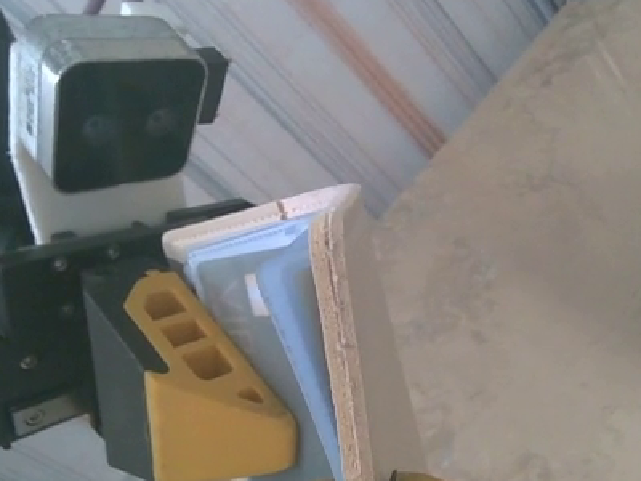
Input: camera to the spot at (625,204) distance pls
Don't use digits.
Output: forty-seven centimetres
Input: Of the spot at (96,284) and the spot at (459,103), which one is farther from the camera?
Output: the spot at (459,103)
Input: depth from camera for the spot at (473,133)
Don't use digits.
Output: seventy-two centimetres
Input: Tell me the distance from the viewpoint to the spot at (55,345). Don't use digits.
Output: twenty centimetres
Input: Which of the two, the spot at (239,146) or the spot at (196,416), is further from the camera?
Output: the spot at (239,146)
